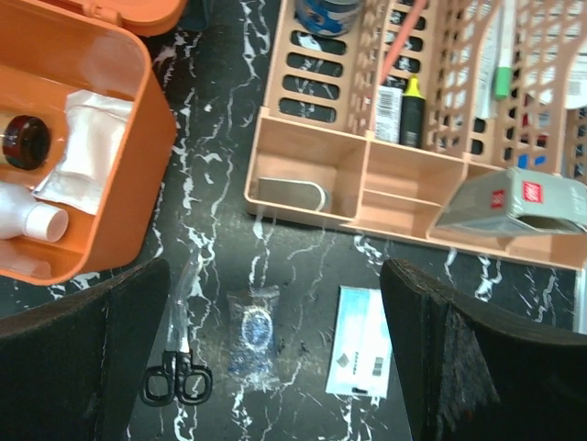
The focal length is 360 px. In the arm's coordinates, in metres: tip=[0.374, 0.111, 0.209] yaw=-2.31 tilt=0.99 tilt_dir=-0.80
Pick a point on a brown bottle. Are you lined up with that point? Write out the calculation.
Brown bottle: at (23, 136)
Spot straight below the gripper: (262, 263)
Gap right in the picture ~ -0.189 m
Gap up in the picture ~ 0.099 m
Picture right, in the arm's axes = (cos(yaw), sin(yaw)) = (cos(-2.31), sin(-2.31)) = (-0.674, -0.739)
Picture up, in the arm's axes = (-sin(yaw), cos(yaw)) = (0.739, -0.674)
Move = gap right * picture right + gap up * picture up = -0.189 * (-0.674, -0.739) + 0.099 * (0.739, -0.674) = (0.201, 0.073) m
New position = tip + move = (0.374, 0.111) + (0.201, 0.073) = (0.575, 0.184) m
Length of the move = sqrt(0.201**2 + 0.073**2) = 0.214 m
Lined up (within 0.02 m)? 0.214 >= 0.02, so no
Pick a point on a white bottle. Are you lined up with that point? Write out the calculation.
White bottle: at (33, 220)
Spot straight below the gripper: (262, 263)
Gap right in the picture ~ -0.179 m
Gap up in the picture ~ 0.033 m
Picture right, in the arm's axes = (cos(yaw), sin(yaw)) = (cos(-2.31), sin(-2.31)) = (-0.674, -0.739)
Picture up, in the arm's axes = (-sin(yaw), cos(yaw)) = (0.739, -0.674)
Move = gap right * picture right + gap up * picture up = -0.179 * (-0.674, -0.739) + 0.033 * (0.739, -0.674) = (0.145, 0.110) m
New position = tip + move = (0.374, 0.111) + (0.145, 0.110) = (0.519, 0.221) m
Length of the move = sqrt(0.145**2 + 0.110**2) = 0.182 m
Lined up (within 0.02 m)? 0.182 >= 0.02, so no
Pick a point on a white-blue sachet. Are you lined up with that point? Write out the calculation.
White-blue sachet: at (360, 343)
Spot straight below the gripper: (262, 263)
Gap right in the picture ~ 0.094 m
Gap up in the picture ~ -0.077 m
Picture right, in the arm's axes = (cos(yaw), sin(yaw)) = (cos(-2.31), sin(-2.31)) = (-0.674, -0.739)
Picture up, in the arm's axes = (-sin(yaw), cos(yaw)) = (0.739, -0.674)
Move = gap right * picture right + gap up * picture up = 0.094 * (-0.674, -0.739) + (-0.077) * (0.739, -0.674) = (-0.120, -0.018) m
New position = tip + move = (0.374, 0.111) + (-0.120, -0.018) = (0.254, 0.093) m
Length of the move = sqrt((-0.120)**2 + (-0.018)**2) = 0.121 m
Lined up (within 0.02 m)? 0.121 >= 0.02, so no
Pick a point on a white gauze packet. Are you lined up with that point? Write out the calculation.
White gauze packet: at (83, 152)
Spot straight below the gripper: (262, 263)
Gap right in the picture ~ -0.147 m
Gap up in the picture ~ 0.090 m
Picture right, in the arm's axes = (cos(yaw), sin(yaw)) = (cos(-2.31), sin(-2.31)) = (-0.674, -0.739)
Picture up, in the arm's axes = (-sin(yaw), cos(yaw)) = (0.739, -0.674)
Move = gap right * picture right + gap up * picture up = -0.147 * (-0.674, -0.739) + 0.090 * (0.739, -0.674) = (0.166, 0.048) m
New position = tip + move = (0.374, 0.111) + (0.166, 0.048) = (0.540, 0.159) m
Length of the move = sqrt(0.166**2 + 0.048**2) = 0.173 m
Lined up (within 0.02 m)? 0.173 >= 0.02, so no
